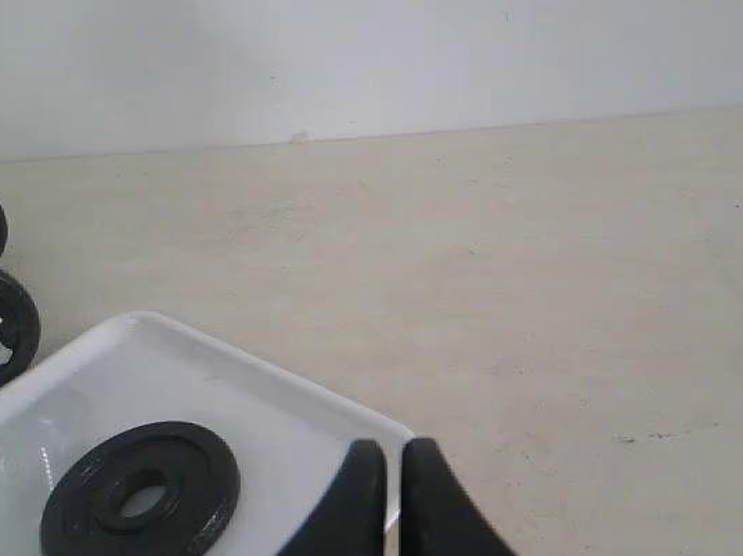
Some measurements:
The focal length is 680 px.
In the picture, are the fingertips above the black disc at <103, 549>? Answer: Yes
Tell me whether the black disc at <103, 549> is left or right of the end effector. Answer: Left
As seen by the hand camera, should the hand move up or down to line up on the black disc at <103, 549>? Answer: Down
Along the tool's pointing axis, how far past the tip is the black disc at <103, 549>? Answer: Around 149 mm
